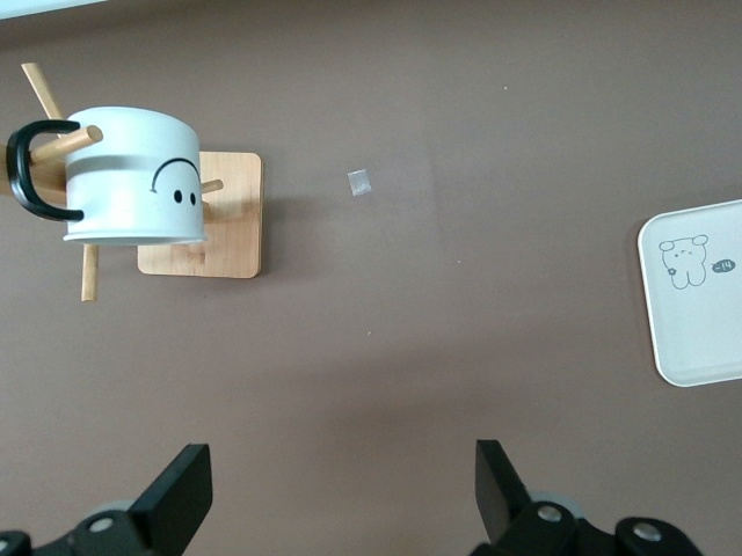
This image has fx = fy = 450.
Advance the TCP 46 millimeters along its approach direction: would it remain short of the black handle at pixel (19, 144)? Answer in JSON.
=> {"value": true}
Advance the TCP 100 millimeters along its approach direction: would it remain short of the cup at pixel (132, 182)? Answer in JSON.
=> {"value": true}
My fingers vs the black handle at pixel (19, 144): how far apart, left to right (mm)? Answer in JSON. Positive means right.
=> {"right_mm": -201}
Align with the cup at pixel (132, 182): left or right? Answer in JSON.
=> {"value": "left"}
